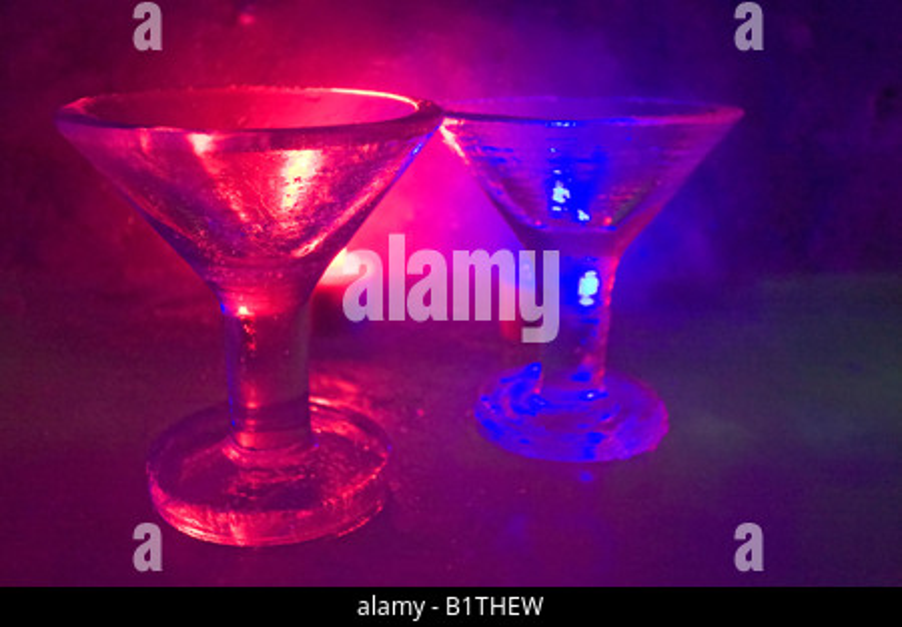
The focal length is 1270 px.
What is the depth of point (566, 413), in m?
0.413
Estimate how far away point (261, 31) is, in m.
0.482
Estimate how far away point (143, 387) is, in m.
0.428
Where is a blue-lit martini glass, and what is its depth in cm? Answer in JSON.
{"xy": [592, 229], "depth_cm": 39.8}
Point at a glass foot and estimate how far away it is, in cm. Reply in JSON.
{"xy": [269, 479], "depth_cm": 37.0}
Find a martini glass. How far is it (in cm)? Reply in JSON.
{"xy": [261, 279], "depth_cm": 35.4}
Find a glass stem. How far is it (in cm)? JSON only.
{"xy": [267, 373], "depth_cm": 37.0}
